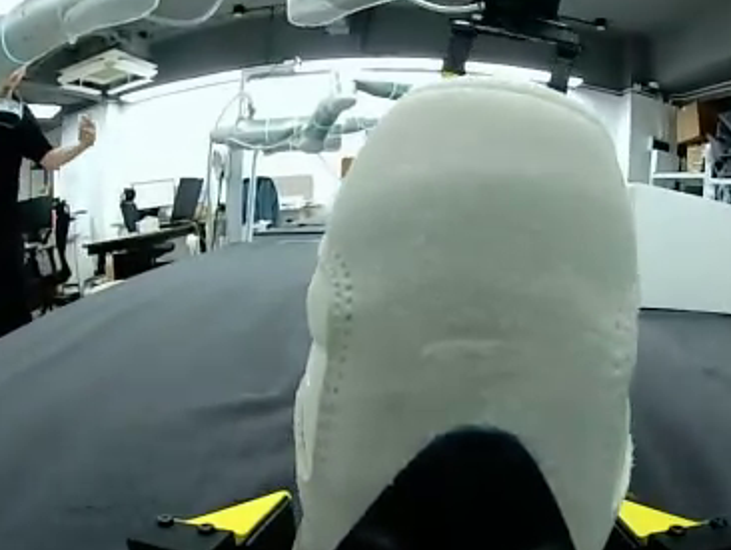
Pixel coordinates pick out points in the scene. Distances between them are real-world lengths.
[INFO] Euclidean distance pixel (x=670, y=53) to pixel (x=640, y=357): 5.274 metres.
[INFO] pixel (x=120, y=263) vs pixel (x=640, y=357) farther: Pixel (x=120, y=263).
[INFO] closer one (pixel (x=670, y=53), pixel (x=590, y=341)): Pixel (x=590, y=341).
[INFO] farther from lens, pixel (x=98, y=373) or pixel (x=658, y=429): Pixel (x=98, y=373).
